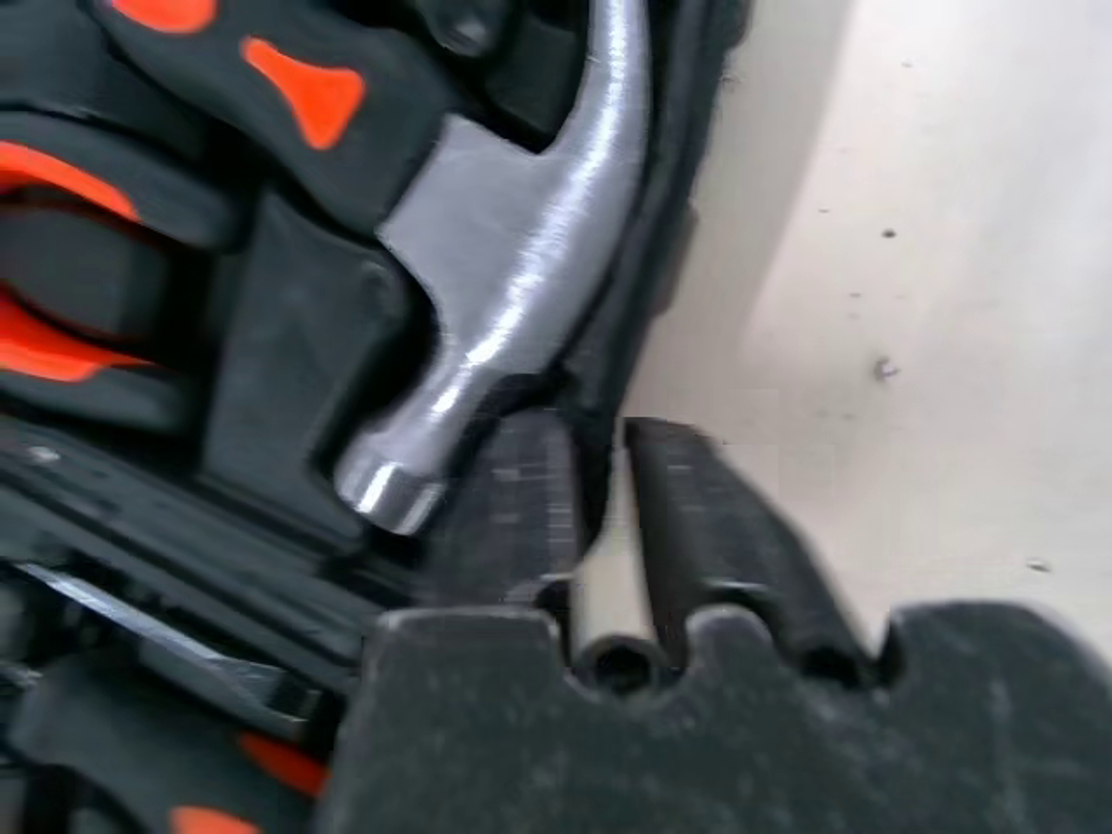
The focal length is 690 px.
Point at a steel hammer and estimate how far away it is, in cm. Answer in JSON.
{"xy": [508, 233], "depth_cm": 9.6}
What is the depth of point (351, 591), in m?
0.108
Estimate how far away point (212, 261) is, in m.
0.119
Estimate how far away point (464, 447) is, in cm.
10.2
